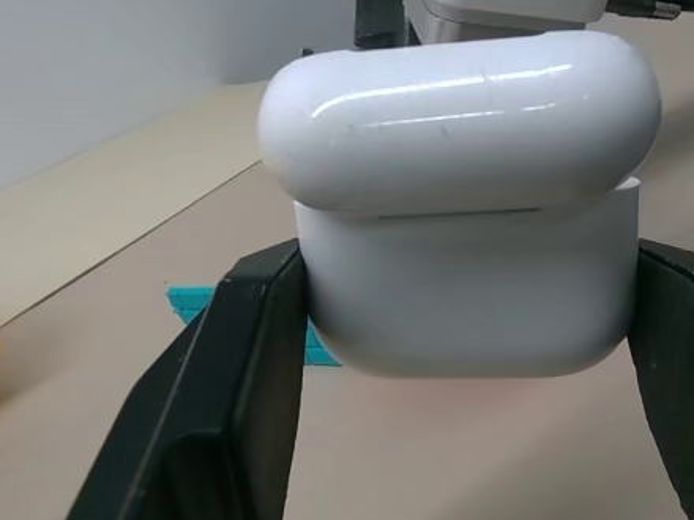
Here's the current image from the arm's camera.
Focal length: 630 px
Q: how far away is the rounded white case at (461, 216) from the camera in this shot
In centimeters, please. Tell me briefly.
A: The rounded white case at (461, 216) appears at a camera distance of 8.1 cm.
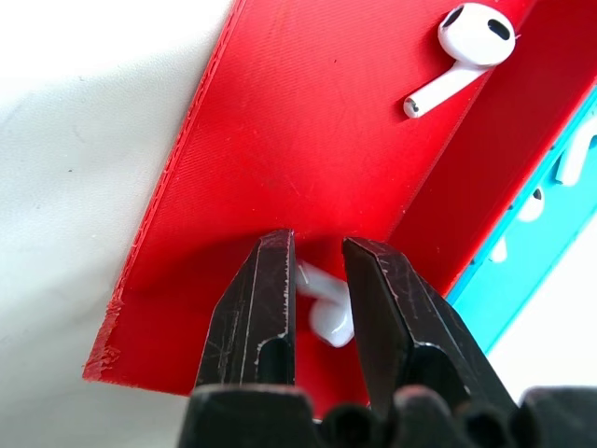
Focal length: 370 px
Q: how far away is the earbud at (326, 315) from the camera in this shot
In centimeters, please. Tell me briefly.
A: The earbud at (326, 315) appears at a camera distance of 10.5 cm.
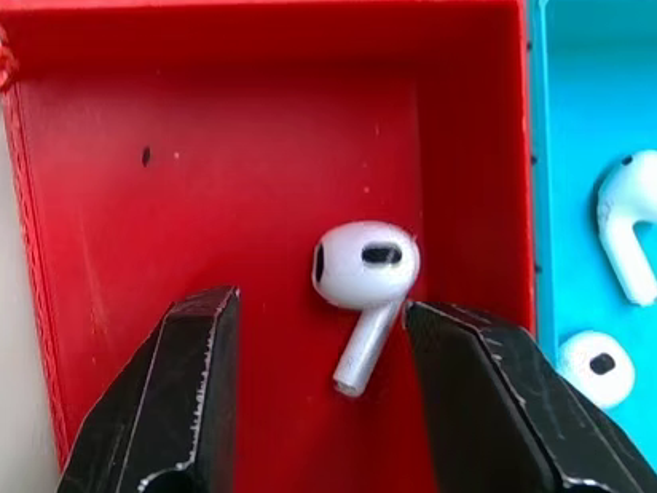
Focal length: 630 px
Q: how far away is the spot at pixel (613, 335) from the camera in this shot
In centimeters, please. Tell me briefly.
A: The spot at pixel (613, 335) appears at a camera distance of 13.3 cm.
